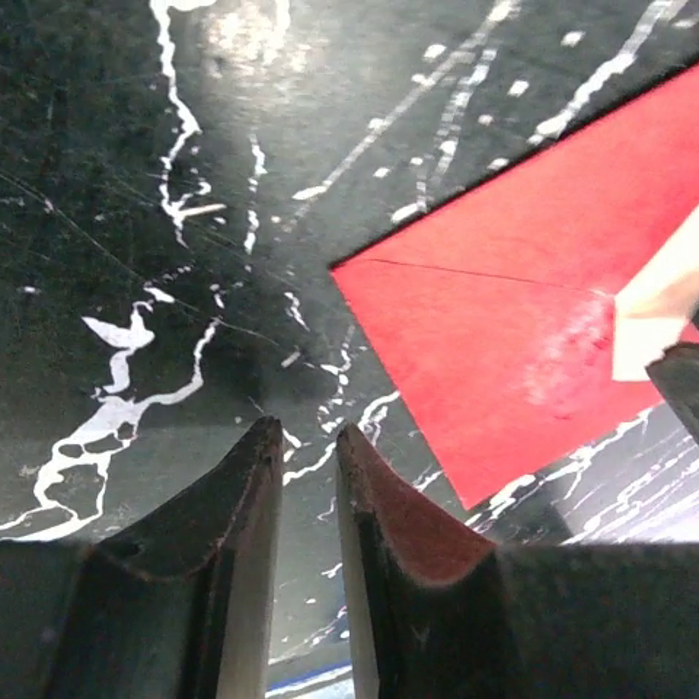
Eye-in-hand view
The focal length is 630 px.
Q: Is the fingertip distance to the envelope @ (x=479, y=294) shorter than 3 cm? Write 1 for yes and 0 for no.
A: 0
